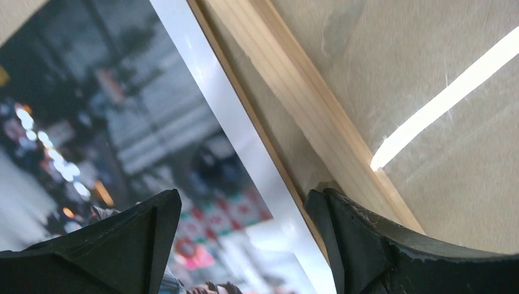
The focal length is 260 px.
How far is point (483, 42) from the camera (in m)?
0.110
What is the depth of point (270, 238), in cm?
16.7
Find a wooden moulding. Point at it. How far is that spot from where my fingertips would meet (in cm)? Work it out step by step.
Where the fingertips would meet: at (249, 194), depth ~ 14.8 cm
Wooden moulding: at (306, 104), depth ~ 13.1 cm
Forward = object depth - fingertip depth = 13.1 - 14.8 = -1.7 cm
Right of the fingertips ~ 2.9 cm
Down from the fingertips ~ -4.7 cm
Total distance = sqrt(forward**2 + right**2 + down**2) = sqrt((-1.7)**2 + 2.9**2 + (-4.7)**2) = 5.8 cm
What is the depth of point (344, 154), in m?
0.135
